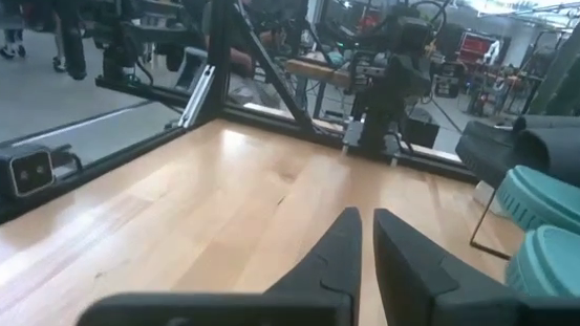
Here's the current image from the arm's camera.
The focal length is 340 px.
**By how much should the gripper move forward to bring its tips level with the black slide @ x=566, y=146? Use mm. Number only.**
158

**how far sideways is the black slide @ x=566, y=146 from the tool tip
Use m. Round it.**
0.18 to the right

